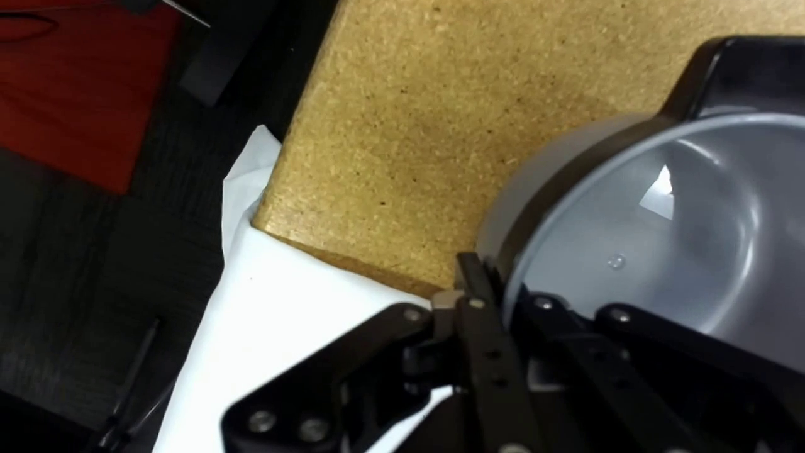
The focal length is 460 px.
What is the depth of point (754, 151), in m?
0.16
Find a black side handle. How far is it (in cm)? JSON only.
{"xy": [761, 75], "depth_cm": 11.7}
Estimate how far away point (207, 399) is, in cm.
23.0
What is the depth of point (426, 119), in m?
0.20
